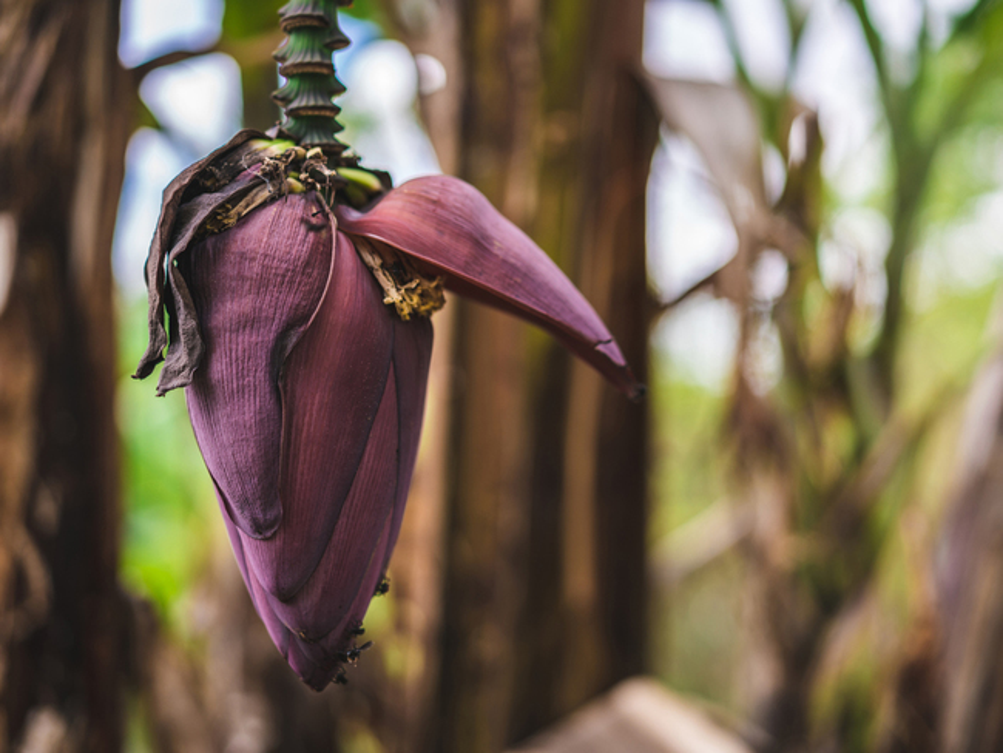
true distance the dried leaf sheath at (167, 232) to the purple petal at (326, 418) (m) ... 0.095
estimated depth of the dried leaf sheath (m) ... 0.373
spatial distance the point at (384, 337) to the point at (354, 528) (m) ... 0.080
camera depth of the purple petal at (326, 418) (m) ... 0.389
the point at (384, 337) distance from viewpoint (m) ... 0.405
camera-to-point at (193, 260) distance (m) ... 0.381
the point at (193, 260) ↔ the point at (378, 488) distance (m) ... 0.120
